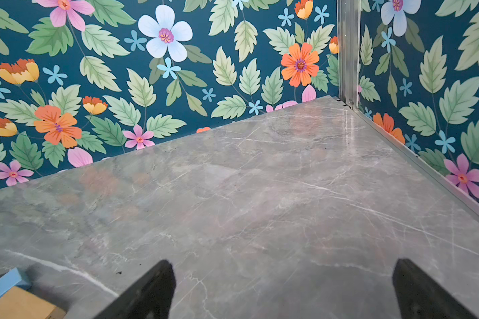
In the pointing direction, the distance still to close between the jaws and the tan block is 6.0 centimetres.
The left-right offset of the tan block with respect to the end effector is 23.5 centimetres left.
